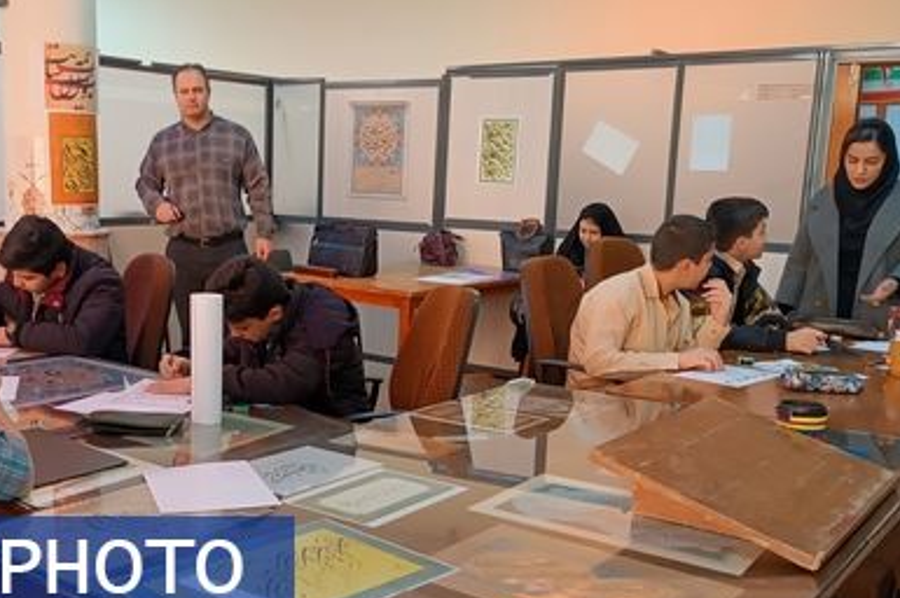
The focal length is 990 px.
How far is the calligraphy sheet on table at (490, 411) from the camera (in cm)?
200.2
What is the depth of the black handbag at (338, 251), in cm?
479.7
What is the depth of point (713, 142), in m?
4.645
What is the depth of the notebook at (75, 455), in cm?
158.1
